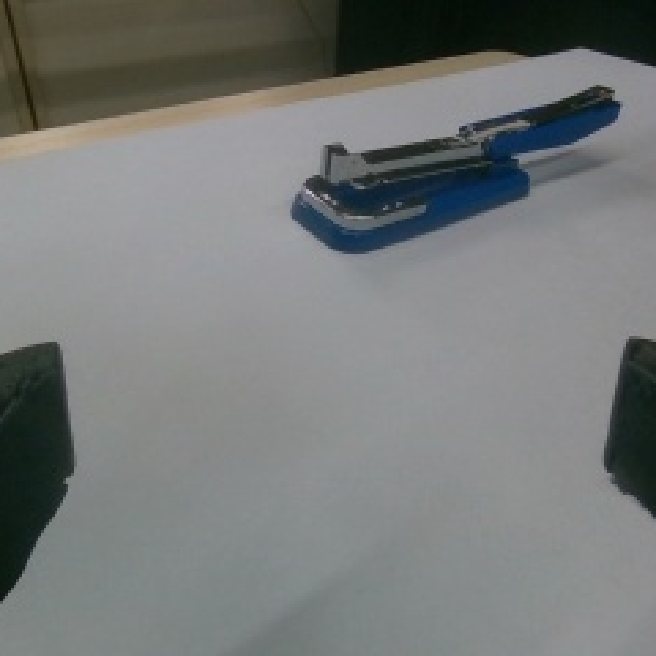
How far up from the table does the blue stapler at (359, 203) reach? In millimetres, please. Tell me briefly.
It's 36 millimeters tall.
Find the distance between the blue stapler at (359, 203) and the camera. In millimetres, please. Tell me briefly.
Its depth is about 287 millimeters.
